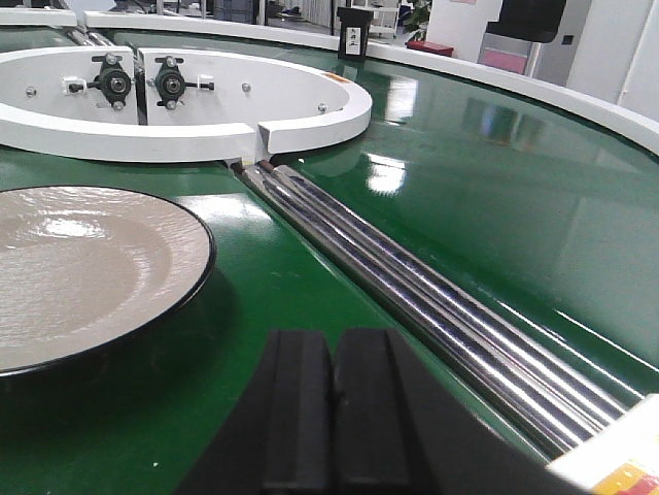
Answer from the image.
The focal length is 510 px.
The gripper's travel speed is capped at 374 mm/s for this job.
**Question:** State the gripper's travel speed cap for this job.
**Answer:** The gripper's travel speed is capped at 374 mm/s.

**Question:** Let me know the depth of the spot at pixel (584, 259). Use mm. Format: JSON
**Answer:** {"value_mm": 523}

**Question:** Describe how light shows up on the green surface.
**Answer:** The glossy green surface shows bright white reflections from the lighting.

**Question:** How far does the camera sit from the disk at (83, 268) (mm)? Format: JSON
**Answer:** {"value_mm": 365}

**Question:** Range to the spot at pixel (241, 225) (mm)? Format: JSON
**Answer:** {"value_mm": 502}

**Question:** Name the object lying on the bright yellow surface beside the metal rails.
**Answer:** The surface is green, not yellow; a round, plate-like disk.

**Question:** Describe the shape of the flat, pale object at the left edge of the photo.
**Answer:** It is a round, thin disk that is partly cut off by the edge of the photo.

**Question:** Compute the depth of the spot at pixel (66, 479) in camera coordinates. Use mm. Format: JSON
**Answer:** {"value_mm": 252}

